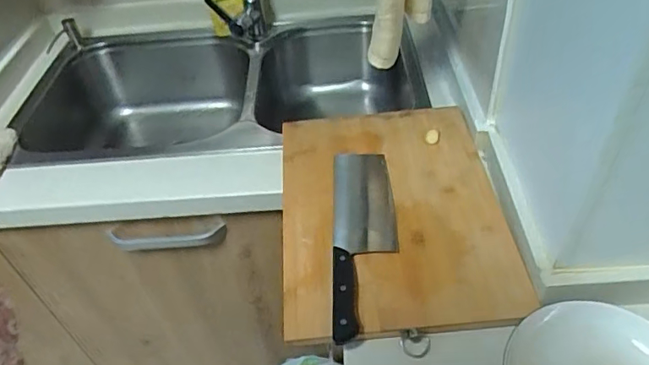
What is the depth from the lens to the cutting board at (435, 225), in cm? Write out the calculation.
Opposite edges: (283, 296), (538, 296)
Real size parallel to the image plane ~ 36.1 cm
Size in pixels = 538 - 283 = 255 px
Focal length ~ 510 px
Depth = focal length * real size / size in pixels = 510 * 36.1 / 255 = 72.2 cm
